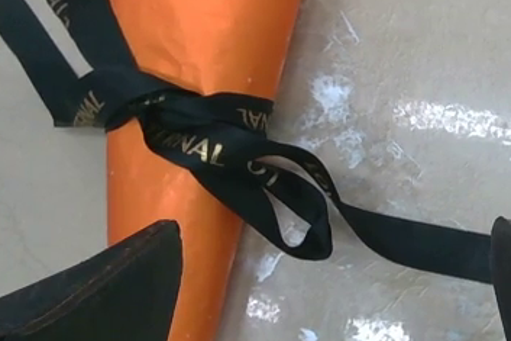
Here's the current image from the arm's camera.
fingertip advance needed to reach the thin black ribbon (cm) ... 8
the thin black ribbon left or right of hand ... left
